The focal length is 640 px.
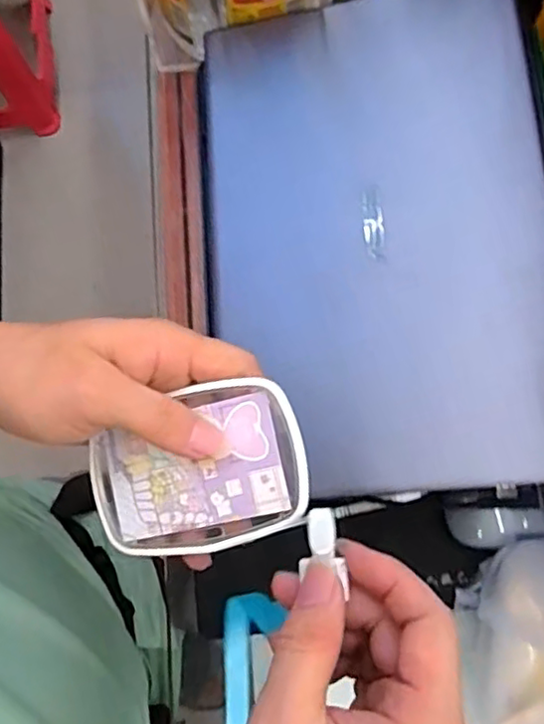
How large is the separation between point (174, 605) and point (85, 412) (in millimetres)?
303

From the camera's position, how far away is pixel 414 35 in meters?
0.459

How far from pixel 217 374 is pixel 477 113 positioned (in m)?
0.282

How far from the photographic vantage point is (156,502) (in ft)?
0.974

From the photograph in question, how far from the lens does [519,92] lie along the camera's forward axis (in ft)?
1.397

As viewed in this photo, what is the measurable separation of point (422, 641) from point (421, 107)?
0.366m

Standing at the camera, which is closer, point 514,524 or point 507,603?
point 507,603

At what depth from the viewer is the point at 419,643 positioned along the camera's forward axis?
22.0cm

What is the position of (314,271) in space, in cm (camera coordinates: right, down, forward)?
(3.1, -6.5, 46.1)

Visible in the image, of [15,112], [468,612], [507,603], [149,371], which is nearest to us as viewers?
[149,371]

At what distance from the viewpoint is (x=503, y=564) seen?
15.63 inches

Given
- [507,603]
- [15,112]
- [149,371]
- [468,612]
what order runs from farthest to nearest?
[15,112], [468,612], [507,603], [149,371]

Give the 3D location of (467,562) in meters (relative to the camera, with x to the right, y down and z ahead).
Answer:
(0.135, 0.138, 0.431)

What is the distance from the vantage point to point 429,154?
444 mm

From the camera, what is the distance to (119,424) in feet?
0.865

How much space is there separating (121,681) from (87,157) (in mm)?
1381

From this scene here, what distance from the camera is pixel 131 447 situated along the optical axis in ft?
0.992

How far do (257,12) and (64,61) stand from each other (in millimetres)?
1360

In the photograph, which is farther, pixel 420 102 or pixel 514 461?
pixel 420 102

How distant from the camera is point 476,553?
42.5cm

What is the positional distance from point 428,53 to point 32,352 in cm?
35.3

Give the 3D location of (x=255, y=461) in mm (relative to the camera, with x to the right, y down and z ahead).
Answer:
(-7, 45, 283)

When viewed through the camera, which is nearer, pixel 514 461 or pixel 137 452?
pixel 137 452
